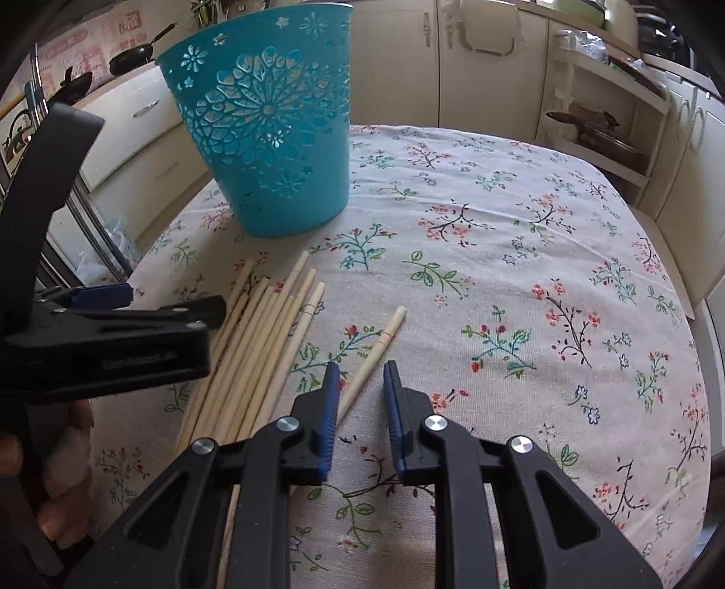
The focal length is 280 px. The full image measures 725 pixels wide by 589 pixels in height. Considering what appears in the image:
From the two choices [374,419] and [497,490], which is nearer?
[497,490]

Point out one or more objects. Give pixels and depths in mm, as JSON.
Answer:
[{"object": "table", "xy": [520, 271], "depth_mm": 159}, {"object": "basket", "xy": [268, 135], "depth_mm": 130}, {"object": "single chopstick", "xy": [378, 346], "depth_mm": 137}]

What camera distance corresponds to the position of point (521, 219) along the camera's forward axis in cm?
19.0

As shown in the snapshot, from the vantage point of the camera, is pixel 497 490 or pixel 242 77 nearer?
pixel 497 490

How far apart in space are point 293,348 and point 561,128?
863mm

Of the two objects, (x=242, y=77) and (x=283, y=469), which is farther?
(x=242, y=77)

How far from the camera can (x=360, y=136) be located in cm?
30.1

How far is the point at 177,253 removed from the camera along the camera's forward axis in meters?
0.20

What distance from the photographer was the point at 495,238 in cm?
17.8

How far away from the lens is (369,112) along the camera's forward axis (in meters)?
0.91

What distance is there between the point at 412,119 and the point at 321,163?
38.07 inches

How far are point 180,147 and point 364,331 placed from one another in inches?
55.39

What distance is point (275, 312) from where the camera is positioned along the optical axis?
155 millimetres

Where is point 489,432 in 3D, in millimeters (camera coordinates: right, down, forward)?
(57, 58, 107)

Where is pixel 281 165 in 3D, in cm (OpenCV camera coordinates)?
(-4.9, -8.5, 15.0)

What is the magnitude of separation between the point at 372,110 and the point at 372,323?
107.6 centimetres

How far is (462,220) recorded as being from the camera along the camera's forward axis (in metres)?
0.19

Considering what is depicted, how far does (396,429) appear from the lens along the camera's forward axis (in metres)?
0.08
